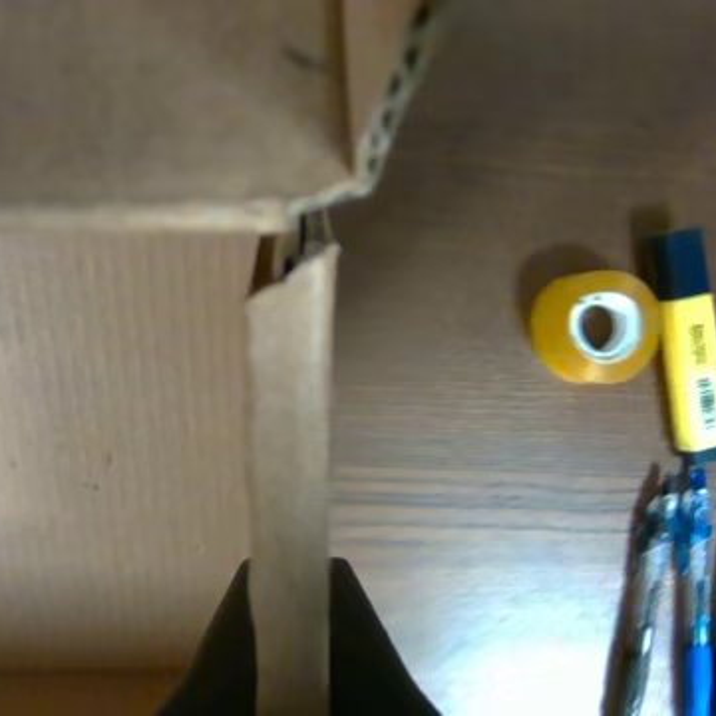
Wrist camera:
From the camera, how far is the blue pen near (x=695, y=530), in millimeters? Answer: around 320 millimeters
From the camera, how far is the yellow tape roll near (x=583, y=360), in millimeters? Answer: around 297 millimeters
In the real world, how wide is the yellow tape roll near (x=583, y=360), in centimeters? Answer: around 6.0 centimeters
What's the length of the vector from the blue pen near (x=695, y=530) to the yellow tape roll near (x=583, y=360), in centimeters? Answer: around 11.0 centimeters
